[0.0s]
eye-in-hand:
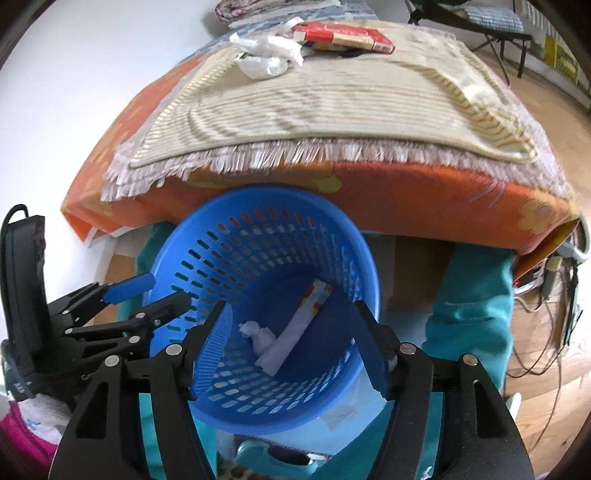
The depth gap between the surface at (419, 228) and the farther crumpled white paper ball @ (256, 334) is 18 centimetres.
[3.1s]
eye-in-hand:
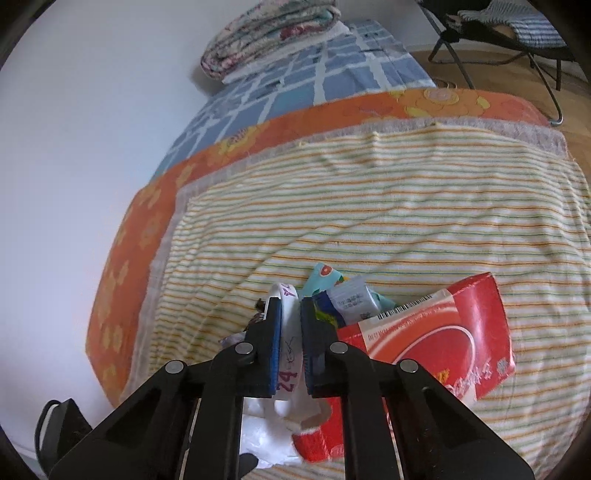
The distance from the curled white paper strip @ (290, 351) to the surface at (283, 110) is 50 centimetres.
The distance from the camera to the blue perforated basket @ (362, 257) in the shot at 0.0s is 17 centimetres.
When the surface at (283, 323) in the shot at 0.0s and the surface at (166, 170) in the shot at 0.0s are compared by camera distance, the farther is the surface at (283, 323) in the shot at 0.0s.
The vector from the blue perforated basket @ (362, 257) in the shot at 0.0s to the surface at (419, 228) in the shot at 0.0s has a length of 9 centimetres.
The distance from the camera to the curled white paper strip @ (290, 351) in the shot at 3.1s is 10 centimetres.
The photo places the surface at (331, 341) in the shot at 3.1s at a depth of 8 centimetres.
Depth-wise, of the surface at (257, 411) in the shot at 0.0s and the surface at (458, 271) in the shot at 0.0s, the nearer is the surface at (257, 411) in the shot at 0.0s.
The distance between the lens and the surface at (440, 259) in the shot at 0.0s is 37 centimetres.
